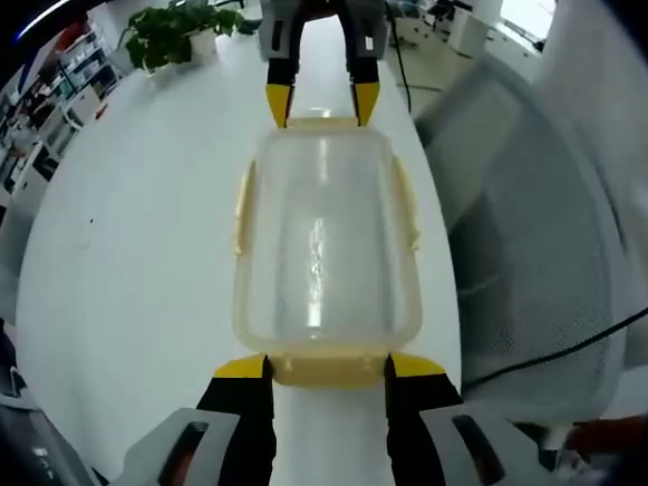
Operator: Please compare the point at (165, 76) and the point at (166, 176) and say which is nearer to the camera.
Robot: the point at (166, 176)
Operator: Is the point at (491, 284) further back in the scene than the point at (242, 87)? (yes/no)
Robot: no
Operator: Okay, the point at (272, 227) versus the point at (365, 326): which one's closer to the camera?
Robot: the point at (365, 326)
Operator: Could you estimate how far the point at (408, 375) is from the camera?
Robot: about 3.2 in
